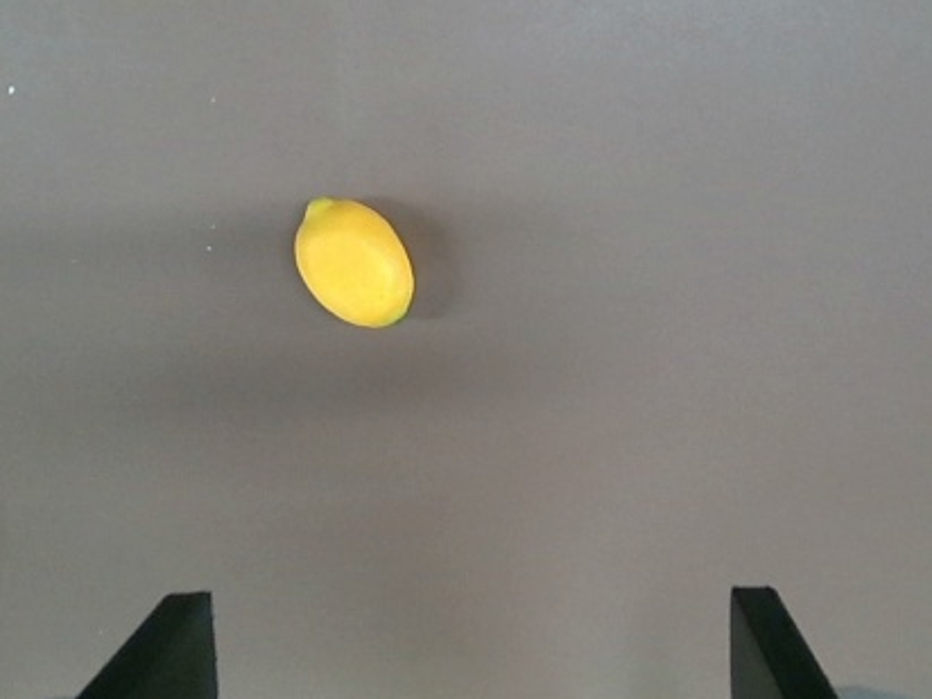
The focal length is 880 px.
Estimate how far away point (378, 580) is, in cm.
64.0
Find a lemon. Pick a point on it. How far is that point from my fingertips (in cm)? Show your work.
Where the fingertips would meet: pixel (472, 605), depth ≈ 16.4 cm
Lemon: pixel (351, 259), depth ≈ 53.2 cm
Ahead = object depth - fingertip depth = 53.2 - 16.4 = 36.8 cm
Right of the fingertips ≈ -9.8 cm
Down from the fingertips ≈ -7.6 cm
Straight-line distance = √(ahead² + right² + down²) = √(36.8² + (-9.8)² + (-7.6)²) = 38.8 cm
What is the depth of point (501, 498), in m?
0.62
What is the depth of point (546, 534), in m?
0.63
